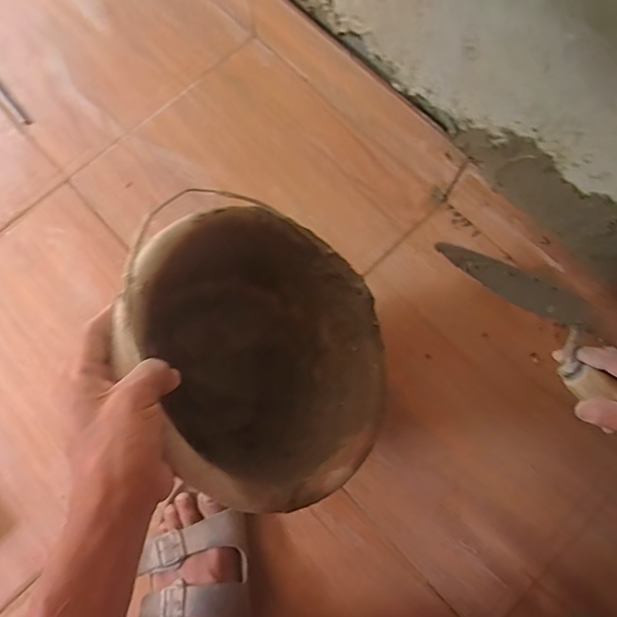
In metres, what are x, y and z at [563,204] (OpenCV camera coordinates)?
(0.266, -0.108, 0.467)

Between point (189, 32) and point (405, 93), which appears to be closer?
point (405, 93)

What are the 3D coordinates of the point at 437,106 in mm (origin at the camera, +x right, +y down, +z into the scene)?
(148, -232, 514)

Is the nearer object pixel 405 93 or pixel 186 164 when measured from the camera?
pixel 405 93

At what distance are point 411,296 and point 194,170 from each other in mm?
354

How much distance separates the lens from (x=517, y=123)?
43.6cm

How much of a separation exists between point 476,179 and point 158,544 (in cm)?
55.8

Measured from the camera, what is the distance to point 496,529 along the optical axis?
519 mm

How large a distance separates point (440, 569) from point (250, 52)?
74.6 cm

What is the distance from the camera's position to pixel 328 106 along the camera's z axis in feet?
2.14

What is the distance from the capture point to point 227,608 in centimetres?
45.3

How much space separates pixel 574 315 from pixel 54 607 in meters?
0.41

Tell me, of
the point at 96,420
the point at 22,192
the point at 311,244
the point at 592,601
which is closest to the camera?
the point at 96,420

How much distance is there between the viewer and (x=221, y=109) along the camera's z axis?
0.66 meters

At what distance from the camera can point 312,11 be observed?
0.59 m

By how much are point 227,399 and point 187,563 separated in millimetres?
187

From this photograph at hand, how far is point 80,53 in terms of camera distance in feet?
2.24

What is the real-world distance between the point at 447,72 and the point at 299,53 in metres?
0.26

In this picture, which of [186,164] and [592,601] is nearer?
[592,601]

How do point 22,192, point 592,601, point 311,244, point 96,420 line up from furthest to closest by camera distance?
point 22,192 → point 592,601 → point 311,244 → point 96,420

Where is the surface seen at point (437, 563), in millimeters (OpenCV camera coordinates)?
(149, 293, 514)

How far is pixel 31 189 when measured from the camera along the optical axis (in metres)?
0.63

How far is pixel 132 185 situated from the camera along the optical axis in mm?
628
